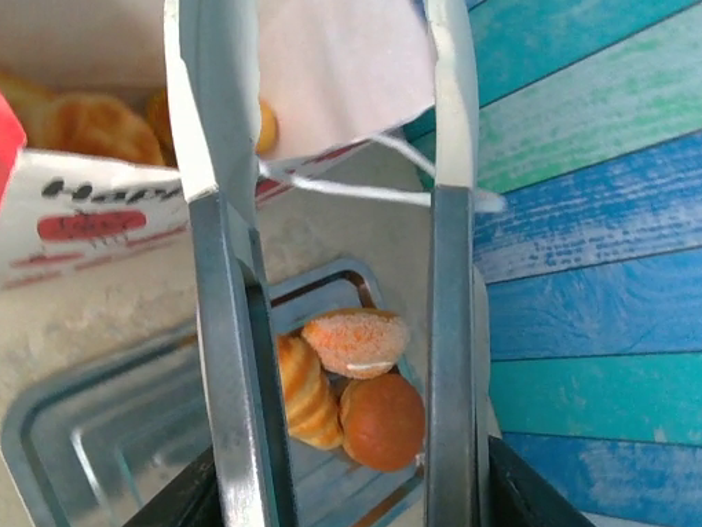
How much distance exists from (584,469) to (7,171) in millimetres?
629

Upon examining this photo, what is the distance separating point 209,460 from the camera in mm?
81

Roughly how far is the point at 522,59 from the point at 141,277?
409mm

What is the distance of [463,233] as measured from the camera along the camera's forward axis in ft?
0.29

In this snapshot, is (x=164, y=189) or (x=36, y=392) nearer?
(x=164, y=189)

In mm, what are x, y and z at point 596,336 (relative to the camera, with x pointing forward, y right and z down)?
(551, 253, 75)

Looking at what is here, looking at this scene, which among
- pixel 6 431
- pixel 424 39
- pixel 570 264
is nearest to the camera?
pixel 424 39

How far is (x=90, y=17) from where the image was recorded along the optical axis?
31.4 cm

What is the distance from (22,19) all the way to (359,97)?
0.19 meters

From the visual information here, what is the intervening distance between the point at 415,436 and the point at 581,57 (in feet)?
1.26

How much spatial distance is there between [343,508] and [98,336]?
27.4 centimetres

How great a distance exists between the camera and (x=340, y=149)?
25.1 centimetres

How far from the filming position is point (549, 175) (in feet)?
1.78

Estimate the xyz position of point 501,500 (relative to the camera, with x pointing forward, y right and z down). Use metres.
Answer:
(0.077, 0.022, 0.035)

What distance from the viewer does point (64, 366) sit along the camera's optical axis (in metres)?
0.39

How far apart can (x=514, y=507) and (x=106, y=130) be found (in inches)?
13.28

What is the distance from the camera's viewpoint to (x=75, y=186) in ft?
0.60

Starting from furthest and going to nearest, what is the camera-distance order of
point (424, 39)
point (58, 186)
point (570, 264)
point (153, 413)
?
1. point (570, 264)
2. point (153, 413)
3. point (424, 39)
4. point (58, 186)

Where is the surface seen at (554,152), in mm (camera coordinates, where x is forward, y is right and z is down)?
(535, 200, -110)

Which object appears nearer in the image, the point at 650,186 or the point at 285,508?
the point at 285,508

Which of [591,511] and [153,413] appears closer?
[153,413]

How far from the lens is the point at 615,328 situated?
1.751 feet

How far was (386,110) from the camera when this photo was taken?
11.94 inches
